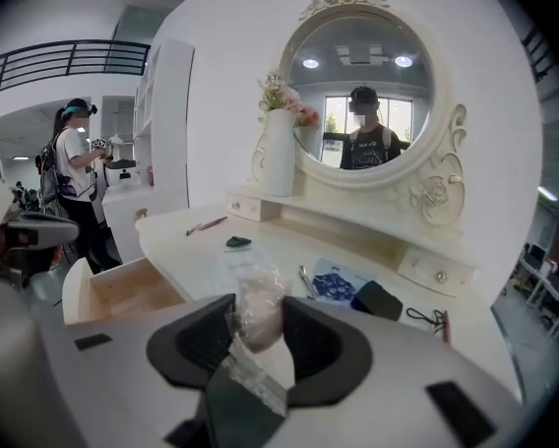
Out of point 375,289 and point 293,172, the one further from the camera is point 293,172.
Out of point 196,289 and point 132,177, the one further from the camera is point 132,177.
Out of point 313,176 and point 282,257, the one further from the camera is point 313,176.
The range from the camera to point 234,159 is 0.614 metres.
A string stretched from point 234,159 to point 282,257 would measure 0.521 metres.
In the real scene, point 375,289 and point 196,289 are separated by 0.271 metres, point to point.
